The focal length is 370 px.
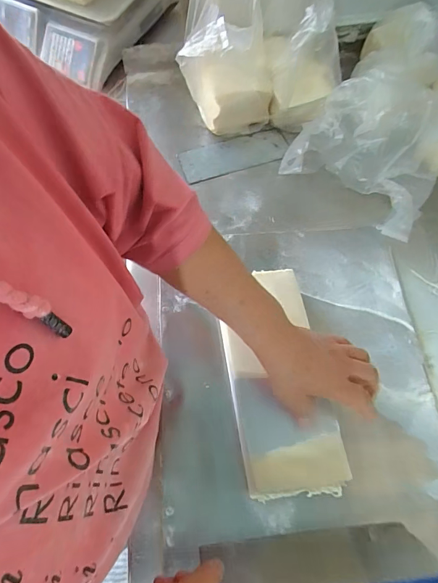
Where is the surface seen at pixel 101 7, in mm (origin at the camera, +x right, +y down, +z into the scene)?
(-234, -556, 676)

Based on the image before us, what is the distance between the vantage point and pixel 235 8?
1.792 feet

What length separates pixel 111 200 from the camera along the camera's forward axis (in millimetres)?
254

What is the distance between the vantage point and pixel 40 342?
0.191 metres

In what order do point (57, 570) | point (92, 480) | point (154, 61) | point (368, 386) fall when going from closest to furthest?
point (57, 570) < point (92, 480) < point (368, 386) < point (154, 61)

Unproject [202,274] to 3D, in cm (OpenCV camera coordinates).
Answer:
(-1.8, -1.8, 34.8)

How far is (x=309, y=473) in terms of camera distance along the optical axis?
0.416 metres

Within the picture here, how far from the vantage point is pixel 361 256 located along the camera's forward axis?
1.872 ft

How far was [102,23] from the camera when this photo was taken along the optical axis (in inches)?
26.08

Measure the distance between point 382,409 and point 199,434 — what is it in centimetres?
23.2

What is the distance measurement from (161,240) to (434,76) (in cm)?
60.5

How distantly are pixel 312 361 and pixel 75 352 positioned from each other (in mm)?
247

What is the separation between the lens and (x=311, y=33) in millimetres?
492

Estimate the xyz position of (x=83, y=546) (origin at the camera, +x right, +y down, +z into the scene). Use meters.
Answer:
(-0.092, 0.169, 0.247)

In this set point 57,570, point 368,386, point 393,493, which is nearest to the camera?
point 57,570

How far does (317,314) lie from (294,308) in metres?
0.069

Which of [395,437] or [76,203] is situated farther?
[395,437]

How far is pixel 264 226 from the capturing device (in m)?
0.597

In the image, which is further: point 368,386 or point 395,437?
point 395,437

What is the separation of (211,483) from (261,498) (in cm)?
6.0

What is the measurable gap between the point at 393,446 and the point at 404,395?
0.212 feet

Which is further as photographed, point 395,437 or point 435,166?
point 435,166

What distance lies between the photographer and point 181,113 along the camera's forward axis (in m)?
0.678
